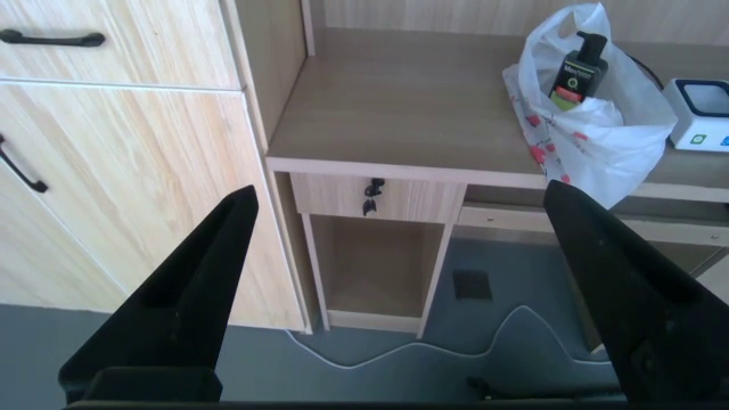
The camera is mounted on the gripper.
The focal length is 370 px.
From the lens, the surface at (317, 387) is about 0.988 m away.
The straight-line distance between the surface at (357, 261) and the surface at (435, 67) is 0.580 m.
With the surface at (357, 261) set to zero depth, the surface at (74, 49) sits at -0.639 m.
